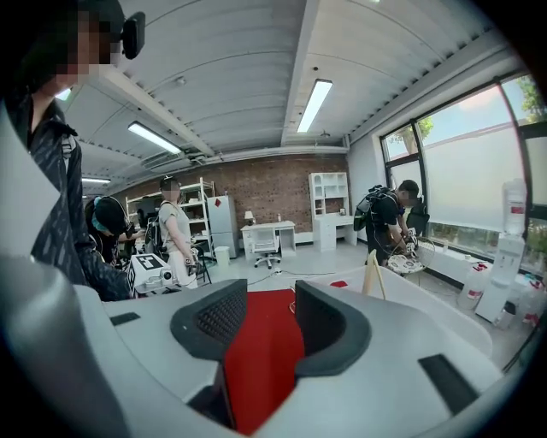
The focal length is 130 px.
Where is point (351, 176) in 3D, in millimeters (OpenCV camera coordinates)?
(2411, -1168, 3442)

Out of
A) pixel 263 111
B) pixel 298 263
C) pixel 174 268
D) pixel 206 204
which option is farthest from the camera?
pixel 206 204

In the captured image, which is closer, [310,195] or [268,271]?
[268,271]

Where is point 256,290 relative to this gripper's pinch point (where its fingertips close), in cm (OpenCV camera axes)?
(-21.9, 111.8, 175.2)

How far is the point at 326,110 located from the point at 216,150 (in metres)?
3.02

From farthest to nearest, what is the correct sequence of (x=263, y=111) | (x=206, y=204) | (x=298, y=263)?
1. (x=206, y=204)
2. (x=298, y=263)
3. (x=263, y=111)

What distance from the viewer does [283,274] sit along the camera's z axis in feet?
7.42

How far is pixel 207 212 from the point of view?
10.834 ft

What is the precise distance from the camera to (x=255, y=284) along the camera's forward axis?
2.03 m

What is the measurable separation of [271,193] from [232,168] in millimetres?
1362

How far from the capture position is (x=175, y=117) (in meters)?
1.67

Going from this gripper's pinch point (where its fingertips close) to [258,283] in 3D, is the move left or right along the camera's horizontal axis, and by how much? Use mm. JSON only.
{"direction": "left", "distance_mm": 209}

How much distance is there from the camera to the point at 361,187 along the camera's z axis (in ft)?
10.06

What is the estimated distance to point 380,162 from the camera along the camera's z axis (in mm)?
2375

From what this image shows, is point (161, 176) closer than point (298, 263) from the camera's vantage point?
No

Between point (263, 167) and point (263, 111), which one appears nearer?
point (263, 111)

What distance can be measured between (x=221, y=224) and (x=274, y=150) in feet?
7.54

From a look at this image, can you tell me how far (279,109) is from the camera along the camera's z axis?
80.23 inches

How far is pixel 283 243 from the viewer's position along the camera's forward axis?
323.9cm

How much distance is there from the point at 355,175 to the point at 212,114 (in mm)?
3814

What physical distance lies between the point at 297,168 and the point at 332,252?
2479 millimetres

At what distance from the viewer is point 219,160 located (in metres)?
3.28

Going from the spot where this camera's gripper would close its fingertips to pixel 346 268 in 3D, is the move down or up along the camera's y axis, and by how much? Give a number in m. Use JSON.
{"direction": "down", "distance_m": 0.934}

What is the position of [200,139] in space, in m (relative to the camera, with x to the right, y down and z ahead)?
(-1.708, -1.827, 2.642)

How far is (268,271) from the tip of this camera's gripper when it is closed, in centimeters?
253.3

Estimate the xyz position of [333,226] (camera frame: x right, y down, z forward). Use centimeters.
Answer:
(153.9, 26.4, 300.7)

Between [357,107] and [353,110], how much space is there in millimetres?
132
